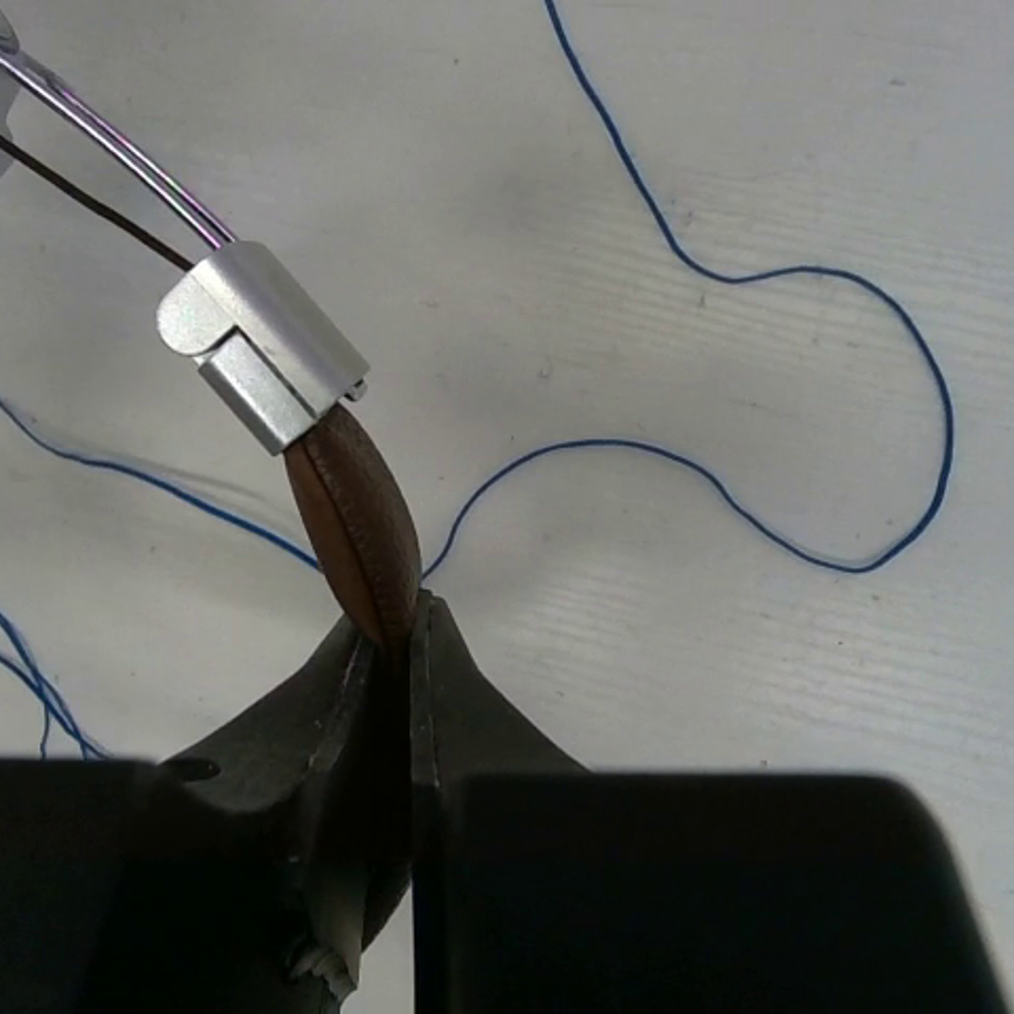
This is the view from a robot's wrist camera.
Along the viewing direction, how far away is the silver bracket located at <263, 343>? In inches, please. approximately 4.2 inches
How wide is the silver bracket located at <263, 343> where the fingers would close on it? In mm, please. approximately 24 millimeters
